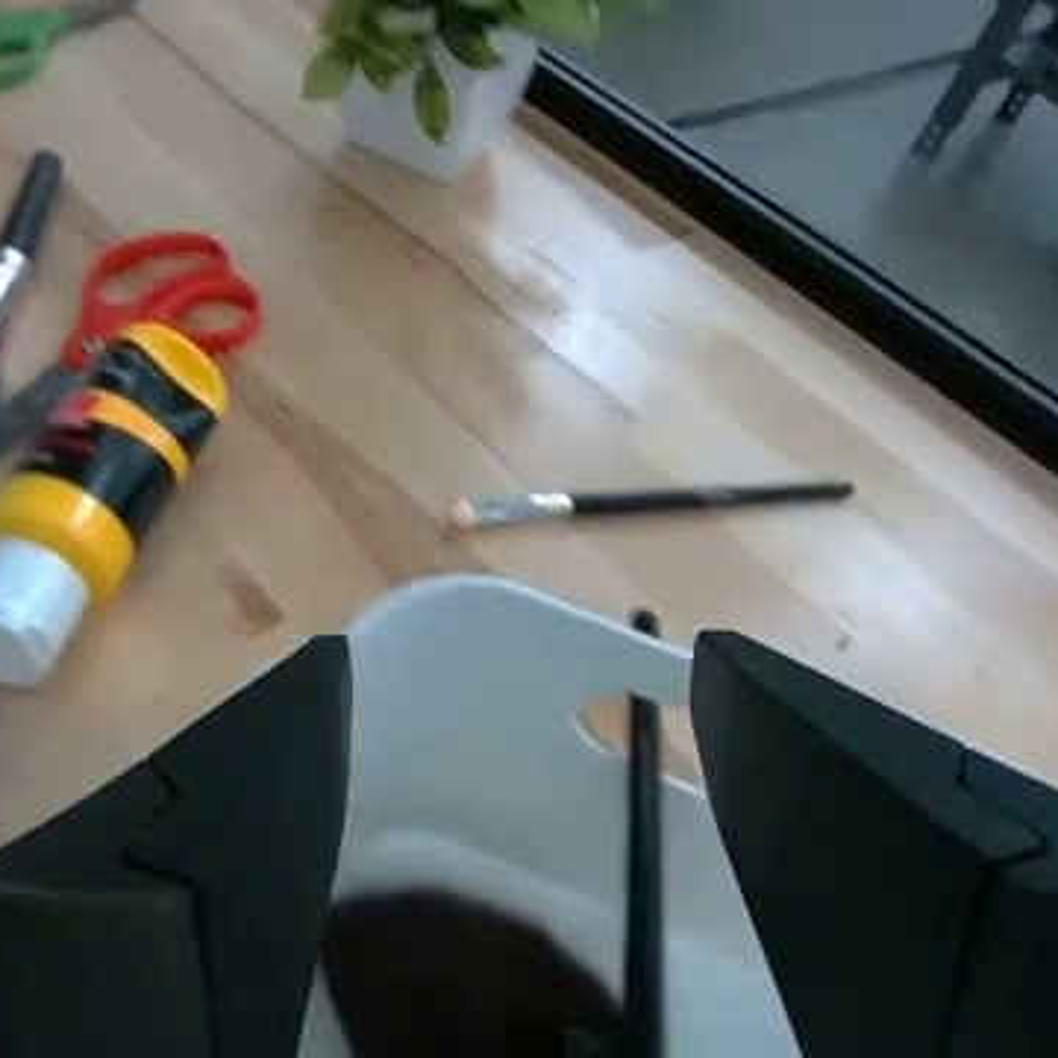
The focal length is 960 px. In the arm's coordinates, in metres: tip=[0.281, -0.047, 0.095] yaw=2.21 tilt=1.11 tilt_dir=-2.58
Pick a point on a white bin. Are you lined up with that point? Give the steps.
White bin: at (489, 792)
Going straight down, the gripper lands at: (427, 975)
Gap right in the image ~ 0.009 m
Gap up in the image ~ 0.028 m
Image right, in the arm's axes = (cos(yaw), sin(yaw)) = (cos(2.21), sin(2.21)) = (-0.597, 0.803)
Image up, in the arm's axes = (-sin(yaw), cos(yaw)) = (-0.803, -0.597)
Move = gap right * image right + gap up * image up = 0.009 * (-0.597, 0.803) + 0.028 * (-0.803, -0.597) = (-0.028, -0.009) m
New position = tip + move = (0.281, -0.047) + (-0.028, -0.009) = (0.253, -0.056) m
Distance to move = sqrt((-0.028)**2 + (-0.009)**2) = 0.029 m
Lined up (within 0.02 m)? 0.029 >= 0.02, so no
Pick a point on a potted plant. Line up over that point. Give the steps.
Potted plant: at (421, 63)
Going straight down, the gripper lands at: (427, 975)
Gap right in the image ~ -0.016 m
Gap up in the image ~ 0.284 m
Image right, in the arm's axes = (cos(yaw), sin(yaw)) = (cos(2.21), sin(2.21)) = (-0.597, 0.803)
Image up, in the arm's axes = (-sin(yaw), cos(yaw)) = (-0.803, -0.597)
Move = gap right * image right + gap up * image up = -0.016 * (-0.597, 0.803) + 0.284 * (-0.803, -0.597) = (-0.218, -0.182) m
New position = tip + move = (0.281, -0.047) + (-0.218, -0.182) = (0.063, -0.229) m
Distance to move = sqrt((-0.218)**2 + (-0.182)**2) = 0.284 m
Lined up to begin with (within 0.02 m)? 0.284 >= 0.02, so no
